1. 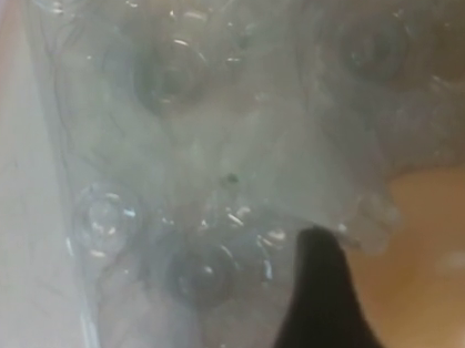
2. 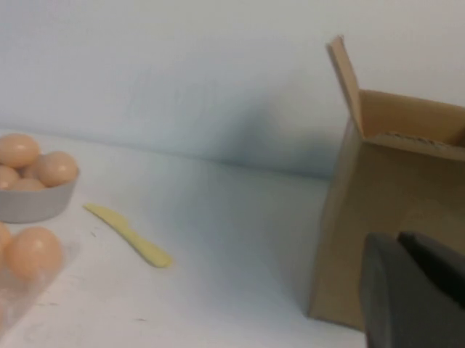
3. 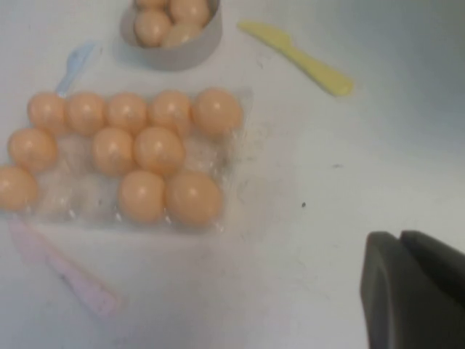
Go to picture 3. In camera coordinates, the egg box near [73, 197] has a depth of 17.1 inches.
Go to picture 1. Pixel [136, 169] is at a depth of 6.2 inches.
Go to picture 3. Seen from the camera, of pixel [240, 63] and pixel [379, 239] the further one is pixel [240, 63].
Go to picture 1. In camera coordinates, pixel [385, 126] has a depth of 5.9 inches.
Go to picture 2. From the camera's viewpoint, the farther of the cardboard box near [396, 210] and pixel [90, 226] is pixel [90, 226].
